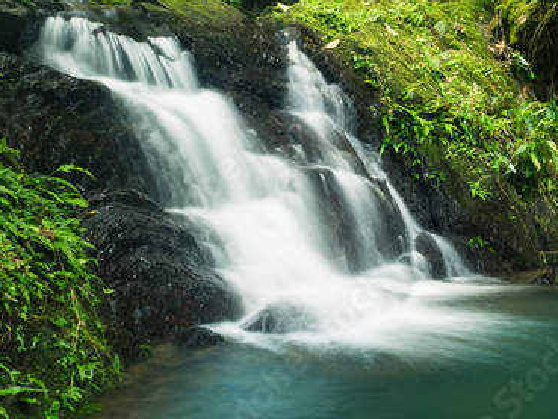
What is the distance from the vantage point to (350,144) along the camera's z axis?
287 inches

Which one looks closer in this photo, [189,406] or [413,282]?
[189,406]

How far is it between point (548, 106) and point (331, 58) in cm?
211

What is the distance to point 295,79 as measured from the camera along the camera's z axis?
24.9 ft

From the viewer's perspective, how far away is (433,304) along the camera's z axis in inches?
238

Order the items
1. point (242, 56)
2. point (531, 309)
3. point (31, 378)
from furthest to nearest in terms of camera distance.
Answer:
1. point (242, 56)
2. point (531, 309)
3. point (31, 378)

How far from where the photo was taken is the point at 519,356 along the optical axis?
16.3 feet

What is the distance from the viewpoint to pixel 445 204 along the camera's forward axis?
23.1ft

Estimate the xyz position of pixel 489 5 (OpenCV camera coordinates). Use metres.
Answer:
(2.37, -2.30, 8.75)

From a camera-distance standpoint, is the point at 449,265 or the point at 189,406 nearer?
the point at 189,406

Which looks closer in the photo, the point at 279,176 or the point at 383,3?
the point at 279,176

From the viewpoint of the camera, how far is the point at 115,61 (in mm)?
7040

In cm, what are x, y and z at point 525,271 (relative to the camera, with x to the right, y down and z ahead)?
(214, 53, 680)

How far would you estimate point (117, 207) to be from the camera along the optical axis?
549 cm

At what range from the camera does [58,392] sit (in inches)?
162

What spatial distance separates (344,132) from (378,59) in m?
0.87

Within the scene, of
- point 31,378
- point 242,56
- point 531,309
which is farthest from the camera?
point 242,56

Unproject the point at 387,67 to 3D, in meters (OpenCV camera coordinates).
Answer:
(1.07, -1.39, 7.69)

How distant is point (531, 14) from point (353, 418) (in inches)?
199

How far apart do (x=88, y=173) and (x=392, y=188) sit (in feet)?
9.06

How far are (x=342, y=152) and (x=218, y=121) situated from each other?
3.69ft

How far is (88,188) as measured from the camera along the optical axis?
571 cm

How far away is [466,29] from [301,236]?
3347 millimetres
